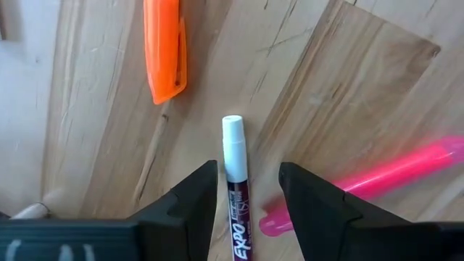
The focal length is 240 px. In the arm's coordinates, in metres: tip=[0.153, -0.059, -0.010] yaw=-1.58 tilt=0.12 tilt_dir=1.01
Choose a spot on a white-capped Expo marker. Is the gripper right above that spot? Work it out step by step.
White-capped Expo marker: at (235, 170)
Spot straight below the gripper: (255, 174)
Gap right in the image: about -0.008 m
Gap up in the image: about 0.006 m
Image right, in the arm's axes = (cos(yaw), sin(yaw)) = (cos(-1.58), sin(-1.58)) = (-0.009, -1.000)
Image up, in the arm's axes = (-sin(yaw), cos(yaw)) = (1.000, -0.009)
Move = gap right * image right + gap up * image up = -0.008 * (-0.009, -1.000) + 0.006 * (1.000, -0.009) = (0.006, 0.008) m
New position = tip + move = (0.153, -0.059) + (0.006, 0.008) = (0.159, -0.051) m
Length of the move = sqrt(0.006^2 + 0.008^2) = 0.010 m
Lined up (within 0.02 m)? 0.010 < 0.02, so yes
